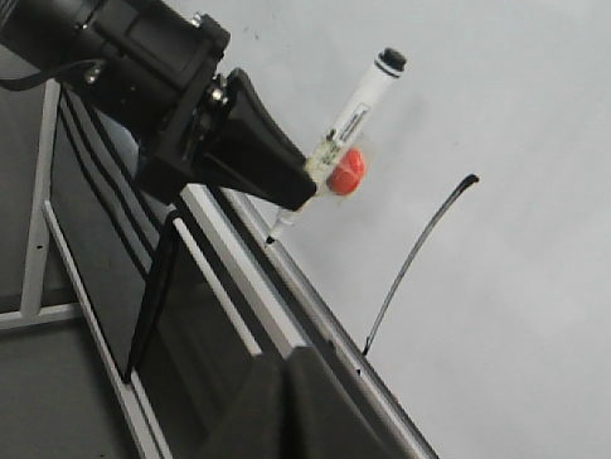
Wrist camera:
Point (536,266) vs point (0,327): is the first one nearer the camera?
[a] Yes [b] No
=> a
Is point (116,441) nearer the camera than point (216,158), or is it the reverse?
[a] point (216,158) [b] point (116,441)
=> a
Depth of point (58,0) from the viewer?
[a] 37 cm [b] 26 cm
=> b
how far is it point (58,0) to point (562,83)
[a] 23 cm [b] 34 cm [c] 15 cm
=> a
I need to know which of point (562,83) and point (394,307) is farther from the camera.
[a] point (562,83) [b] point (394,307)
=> b
